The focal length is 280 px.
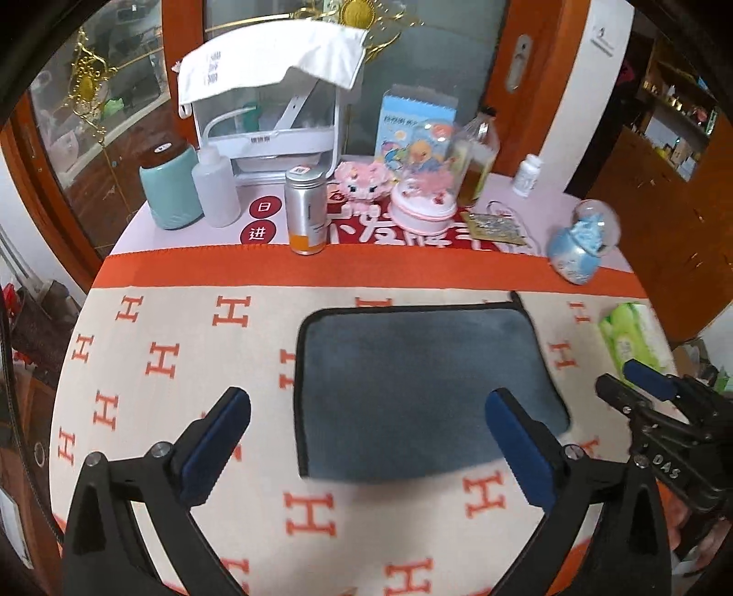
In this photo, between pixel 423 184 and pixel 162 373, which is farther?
pixel 423 184

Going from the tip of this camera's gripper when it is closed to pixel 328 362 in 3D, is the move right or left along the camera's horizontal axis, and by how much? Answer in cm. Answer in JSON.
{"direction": "left", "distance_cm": 3.6}

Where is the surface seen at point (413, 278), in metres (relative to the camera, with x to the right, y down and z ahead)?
(0.064, -0.042, 0.369)

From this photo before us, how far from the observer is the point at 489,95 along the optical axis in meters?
0.449

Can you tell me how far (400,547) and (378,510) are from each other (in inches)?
1.82

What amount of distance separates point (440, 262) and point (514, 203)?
12.12 inches

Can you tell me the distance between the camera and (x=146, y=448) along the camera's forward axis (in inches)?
8.27

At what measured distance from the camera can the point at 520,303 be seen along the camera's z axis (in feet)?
1.186

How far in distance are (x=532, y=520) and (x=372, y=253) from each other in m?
0.402

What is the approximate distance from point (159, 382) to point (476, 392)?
35.6 centimetres

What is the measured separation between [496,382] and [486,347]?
0.045 m

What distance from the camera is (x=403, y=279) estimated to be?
0.368 m

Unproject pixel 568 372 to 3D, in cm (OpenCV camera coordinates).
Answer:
(28.4, 8.6, 31.2)

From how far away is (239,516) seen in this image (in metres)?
0.195

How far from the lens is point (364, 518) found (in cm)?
21.0

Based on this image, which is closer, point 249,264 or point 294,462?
point 294,462

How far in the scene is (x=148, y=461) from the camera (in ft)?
0.189

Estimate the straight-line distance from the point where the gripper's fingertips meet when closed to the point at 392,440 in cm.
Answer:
13.8

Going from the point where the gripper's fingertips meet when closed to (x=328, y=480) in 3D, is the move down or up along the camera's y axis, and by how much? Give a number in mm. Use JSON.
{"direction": "down", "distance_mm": 112}

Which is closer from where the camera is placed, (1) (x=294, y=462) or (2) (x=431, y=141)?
(1) (x=294, y=462)

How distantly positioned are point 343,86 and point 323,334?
1.101ft

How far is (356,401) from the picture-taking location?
0.847ft

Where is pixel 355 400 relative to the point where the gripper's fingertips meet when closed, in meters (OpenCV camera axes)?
(-0.009, 0.051, 0.128)

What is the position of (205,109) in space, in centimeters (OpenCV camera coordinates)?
(-25.8, -32.4, 31.3)

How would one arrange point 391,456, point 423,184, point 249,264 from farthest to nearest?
1. point 423,184
2. point 249,264
3. point 391,456

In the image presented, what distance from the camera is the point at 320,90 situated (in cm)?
32.9

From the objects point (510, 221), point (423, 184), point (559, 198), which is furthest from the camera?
point (559, 198)
